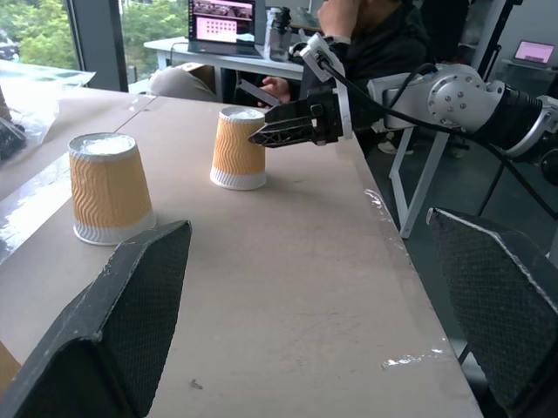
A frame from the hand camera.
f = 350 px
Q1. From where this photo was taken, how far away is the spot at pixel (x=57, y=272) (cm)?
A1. The camera is 27.7 centimeters from the spot at pixel (x=57, y=272).

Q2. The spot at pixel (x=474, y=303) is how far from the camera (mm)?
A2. The spot at pixel (x=474, y=303) sits about 79 millimeters away.

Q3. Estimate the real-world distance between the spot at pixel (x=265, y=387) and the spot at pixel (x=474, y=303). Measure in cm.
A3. Roughly 17.2 centimeters.

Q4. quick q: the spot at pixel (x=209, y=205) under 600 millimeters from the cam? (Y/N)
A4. Y.

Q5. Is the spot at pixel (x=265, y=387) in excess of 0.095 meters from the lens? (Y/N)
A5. Y.

